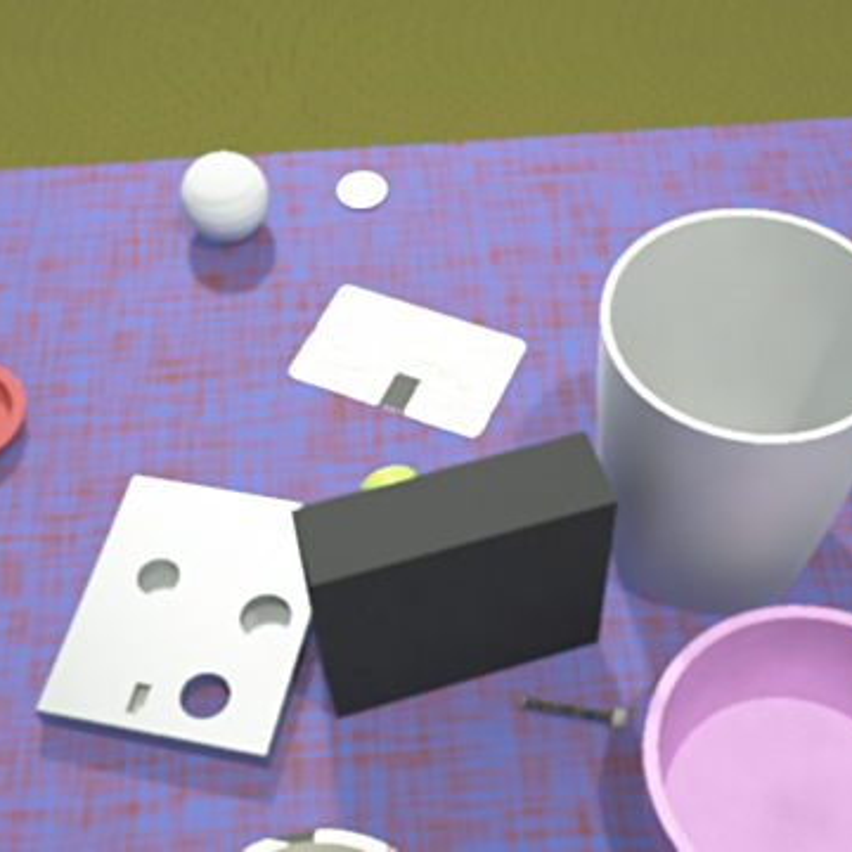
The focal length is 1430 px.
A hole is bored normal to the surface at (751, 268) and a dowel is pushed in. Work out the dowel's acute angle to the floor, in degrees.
2
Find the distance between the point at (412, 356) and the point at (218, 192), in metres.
0.111
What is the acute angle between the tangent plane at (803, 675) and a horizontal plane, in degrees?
78
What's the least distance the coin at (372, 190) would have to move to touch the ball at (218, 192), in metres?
0.035
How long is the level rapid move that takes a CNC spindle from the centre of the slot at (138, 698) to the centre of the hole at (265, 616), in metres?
0.053
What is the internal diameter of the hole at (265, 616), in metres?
0.020
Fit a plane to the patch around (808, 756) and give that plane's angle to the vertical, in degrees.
90
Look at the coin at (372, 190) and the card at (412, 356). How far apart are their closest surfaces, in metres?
0.048
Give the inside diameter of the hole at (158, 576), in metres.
0.017
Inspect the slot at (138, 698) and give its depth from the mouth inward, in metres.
0.006
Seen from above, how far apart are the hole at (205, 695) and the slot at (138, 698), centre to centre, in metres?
0.023
